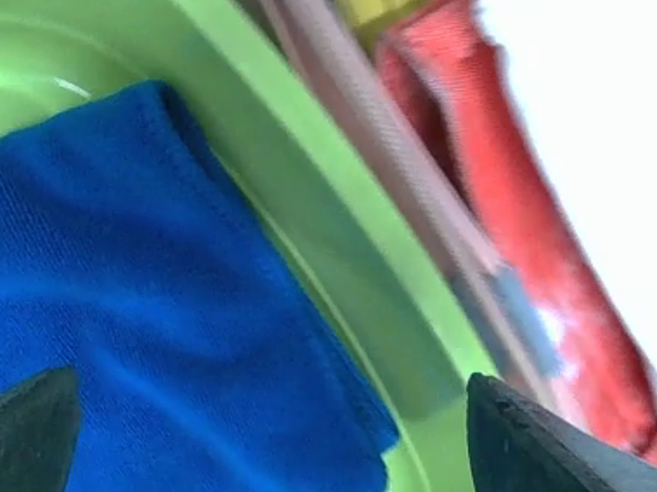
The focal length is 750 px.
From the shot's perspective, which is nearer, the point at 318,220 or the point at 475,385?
the point at 475,385

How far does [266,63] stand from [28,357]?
0.379ft

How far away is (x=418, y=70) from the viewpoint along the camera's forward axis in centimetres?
20.8

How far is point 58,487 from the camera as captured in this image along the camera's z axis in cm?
12.9

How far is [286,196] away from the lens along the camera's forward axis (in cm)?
18.9

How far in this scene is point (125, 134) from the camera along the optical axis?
7.56 inches

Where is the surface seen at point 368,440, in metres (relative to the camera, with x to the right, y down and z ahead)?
(0.012, 0.062, 0.233)

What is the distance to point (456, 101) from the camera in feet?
0.663

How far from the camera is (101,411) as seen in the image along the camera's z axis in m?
0.218

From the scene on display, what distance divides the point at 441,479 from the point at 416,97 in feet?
0.396

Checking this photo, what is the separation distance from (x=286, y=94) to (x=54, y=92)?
8.9cm

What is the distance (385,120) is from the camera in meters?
0.160

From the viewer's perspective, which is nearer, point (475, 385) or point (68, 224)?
point (475, 385)

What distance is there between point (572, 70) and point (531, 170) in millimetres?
44

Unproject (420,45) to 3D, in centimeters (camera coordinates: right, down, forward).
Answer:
(2.3, -5.1, 19.8)

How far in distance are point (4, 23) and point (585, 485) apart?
17.4 cm

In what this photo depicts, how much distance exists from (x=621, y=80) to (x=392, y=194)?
67mm

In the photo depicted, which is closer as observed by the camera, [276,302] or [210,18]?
[210,18]

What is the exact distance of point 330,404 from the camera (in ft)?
0.739

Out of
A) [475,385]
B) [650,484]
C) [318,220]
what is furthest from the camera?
[318,220]

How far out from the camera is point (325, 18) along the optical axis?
15.4cm

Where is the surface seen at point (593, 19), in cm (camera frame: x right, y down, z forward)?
(6.2, -5.2, 18.0)

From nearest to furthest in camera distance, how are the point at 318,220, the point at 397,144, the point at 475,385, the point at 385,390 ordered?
the point at 475,385 < the point at 397,144 < the point at 318,220 < the point at 385,390
